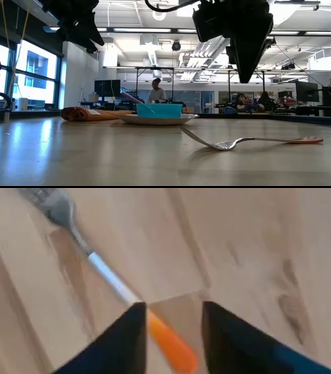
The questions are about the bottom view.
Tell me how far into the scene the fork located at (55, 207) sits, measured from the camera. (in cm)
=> ~20.3 cm
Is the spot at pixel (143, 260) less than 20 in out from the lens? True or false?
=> true
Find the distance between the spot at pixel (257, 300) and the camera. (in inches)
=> ~7.8 in
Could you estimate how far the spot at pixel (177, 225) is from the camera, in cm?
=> ~19.2 cm
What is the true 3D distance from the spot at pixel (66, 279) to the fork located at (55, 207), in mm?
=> ~50 mm
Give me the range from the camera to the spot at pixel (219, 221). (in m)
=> ~0.186 m
